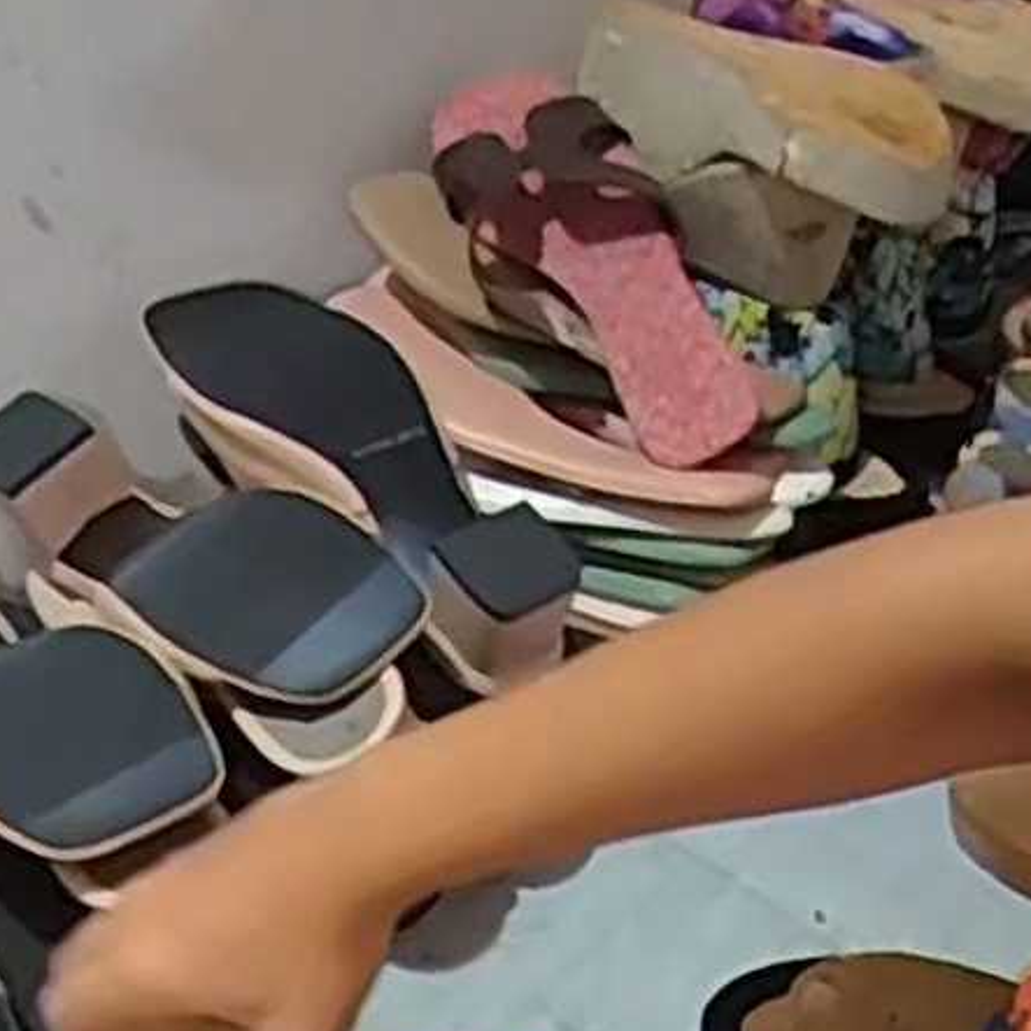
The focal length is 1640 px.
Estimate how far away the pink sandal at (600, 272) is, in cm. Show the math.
Opposite edges: (479, 85), (719, 463)
Real span ≈ 21.3 cm
Span in the image = √((719 - 479)² + (463 - 85)²) = 448 px
Depth = focal length · real span / span in the image = 1640 · 21.3 / 448 = 78.0 cm
